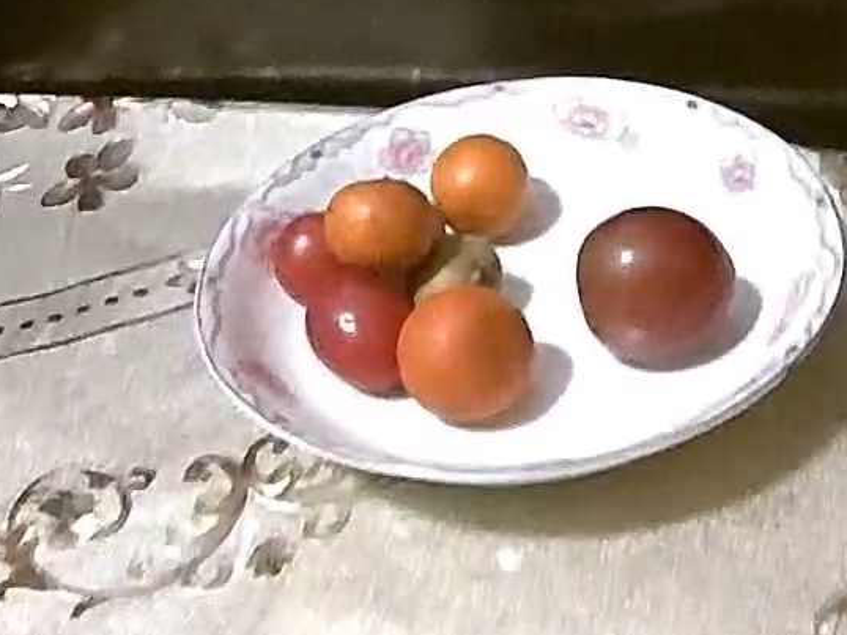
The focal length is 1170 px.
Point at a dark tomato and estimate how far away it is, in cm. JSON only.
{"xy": [358, 320], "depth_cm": 30.7}
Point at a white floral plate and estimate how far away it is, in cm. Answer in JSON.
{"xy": [603, 148], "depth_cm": 37.2}
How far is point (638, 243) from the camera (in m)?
0.295
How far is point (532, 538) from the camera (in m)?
0.285
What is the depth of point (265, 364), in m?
0.312
